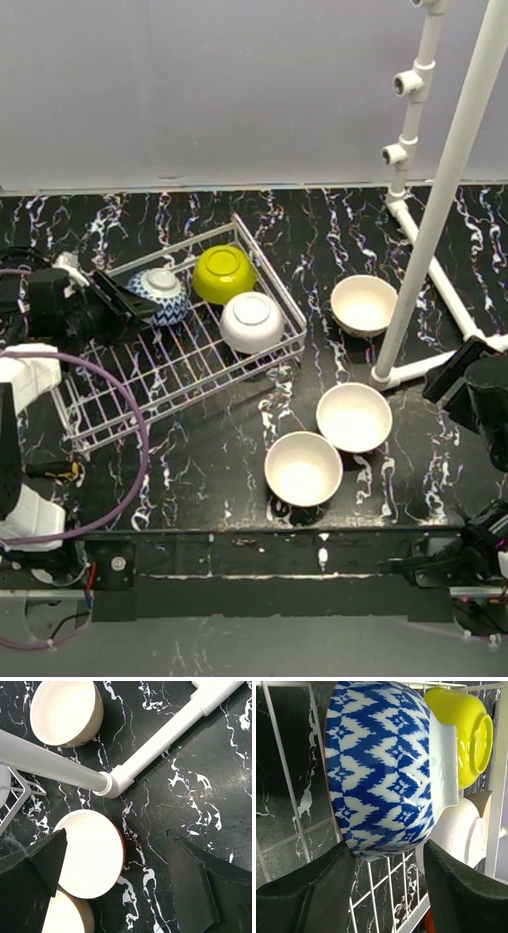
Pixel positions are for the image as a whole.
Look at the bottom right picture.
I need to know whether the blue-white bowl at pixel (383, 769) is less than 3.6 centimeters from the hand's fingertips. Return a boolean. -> false
